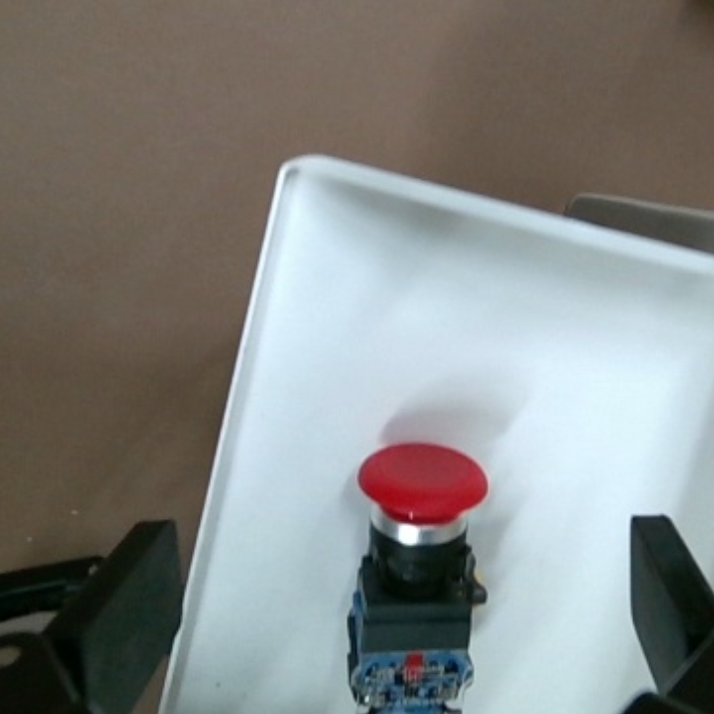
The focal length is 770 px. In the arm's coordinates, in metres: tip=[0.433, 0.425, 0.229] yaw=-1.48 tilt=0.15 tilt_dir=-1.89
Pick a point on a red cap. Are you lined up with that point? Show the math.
Red cap: pixel (421, 482)
Spot straight below the gripper: (383, 411)
Offset right in the image ≈ 0.010 m
Offset up in the image ≈ -0.016 m
Image right, in the arm's axes = (cos(yaw), sin(yaw)) = (cos(-1.48), sin(-1.48)) = (0.091, -0.996)
Image up, in the arm's axes = (-sin(yaw), cos(yaw)) = (0.996, 0.091)
Move = offset right · image right + offset up · image up = 0.010 · (0.091, -0.996) + (-0.016) · (0.996, 0.091) = (-0.015, -0.011) m
New position = tip + move = (0.433, 0.425) + (-0.015, -0.011) = (0.418, 0.414) m
Distance to move = √((-0.015)² + (-0.011)²) = 0.019 m
Lined up (within 0.02 m)? 0.019 < 0.02, so yes
